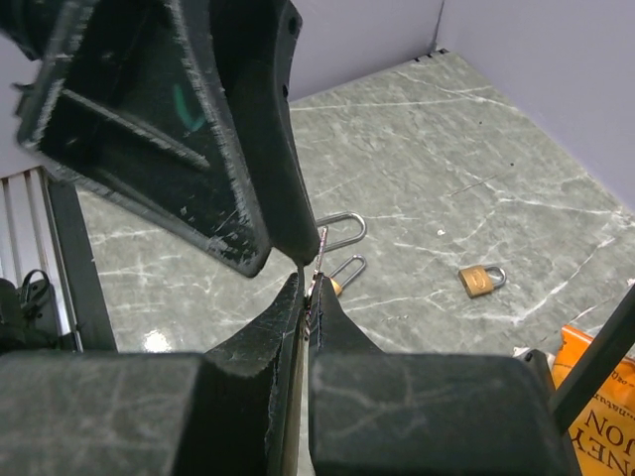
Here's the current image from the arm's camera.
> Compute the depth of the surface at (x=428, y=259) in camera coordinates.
0.517 m
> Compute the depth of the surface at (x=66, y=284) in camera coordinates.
0.495 m
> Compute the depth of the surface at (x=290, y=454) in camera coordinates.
0.078 m
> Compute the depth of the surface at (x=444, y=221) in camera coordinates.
0.548 m
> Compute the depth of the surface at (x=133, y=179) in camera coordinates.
0.131 m
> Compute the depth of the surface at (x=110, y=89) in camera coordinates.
0.130 m
